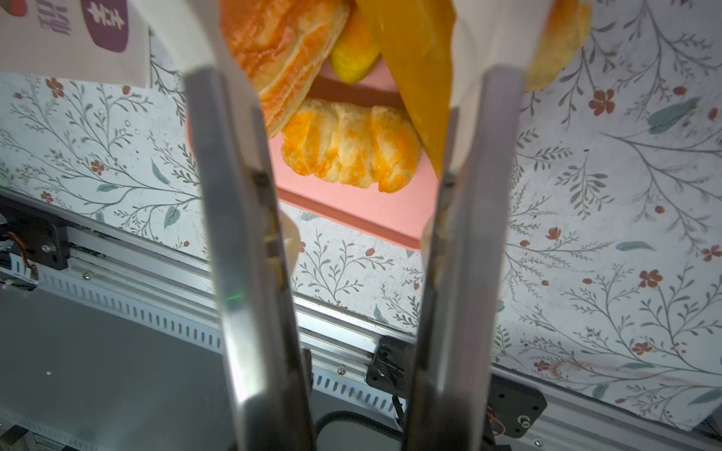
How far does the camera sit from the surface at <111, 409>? 42.8 centimeters
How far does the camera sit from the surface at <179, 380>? 37.6 centimeters
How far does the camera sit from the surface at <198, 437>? 41.7 centimeters
